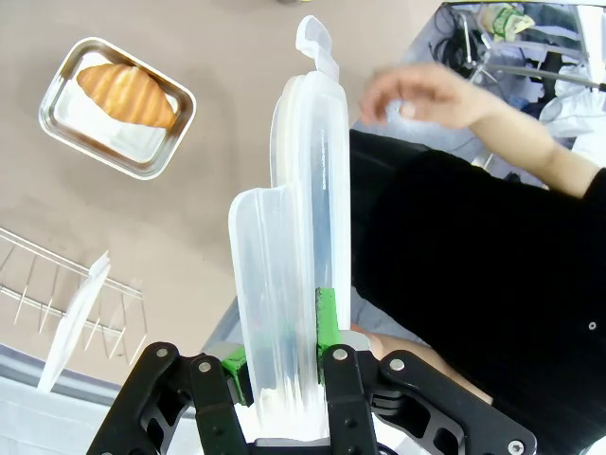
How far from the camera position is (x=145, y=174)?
0.437 metres

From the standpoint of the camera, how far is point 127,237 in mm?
467

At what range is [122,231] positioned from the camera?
46.0cm

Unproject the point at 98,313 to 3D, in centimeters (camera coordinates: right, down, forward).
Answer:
(-33.3, 12.7, 48.1)

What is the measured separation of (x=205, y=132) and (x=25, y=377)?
1681 mm

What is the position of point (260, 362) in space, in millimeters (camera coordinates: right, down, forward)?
(-15, 44, 114)

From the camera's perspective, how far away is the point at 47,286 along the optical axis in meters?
0.419

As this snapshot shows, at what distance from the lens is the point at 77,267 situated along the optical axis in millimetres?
439

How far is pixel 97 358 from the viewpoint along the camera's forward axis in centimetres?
50.4

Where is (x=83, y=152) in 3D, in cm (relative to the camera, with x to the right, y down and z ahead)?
(-28.4, -10.7, 37.4)

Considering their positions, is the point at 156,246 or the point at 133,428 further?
the point at 156,246

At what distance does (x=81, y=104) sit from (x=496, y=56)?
2610 mm

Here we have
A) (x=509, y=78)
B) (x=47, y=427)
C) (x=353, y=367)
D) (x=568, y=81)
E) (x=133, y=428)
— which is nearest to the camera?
(x=133, y=428)

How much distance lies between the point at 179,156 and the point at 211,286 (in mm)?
231

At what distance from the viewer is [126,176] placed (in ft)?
1.425

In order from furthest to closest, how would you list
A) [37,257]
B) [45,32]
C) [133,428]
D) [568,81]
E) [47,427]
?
[568,81]
[47,427]
[37,257]
[45,32]
[133,428]

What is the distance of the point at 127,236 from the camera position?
1.531 ft

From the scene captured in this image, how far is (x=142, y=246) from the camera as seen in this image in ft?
1.591

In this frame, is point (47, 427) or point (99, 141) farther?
point (47, 427)

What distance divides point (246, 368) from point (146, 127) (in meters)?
0.413

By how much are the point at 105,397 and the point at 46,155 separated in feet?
5.546

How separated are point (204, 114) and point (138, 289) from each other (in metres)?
0.291

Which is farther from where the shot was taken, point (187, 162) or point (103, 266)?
point (187, 162)
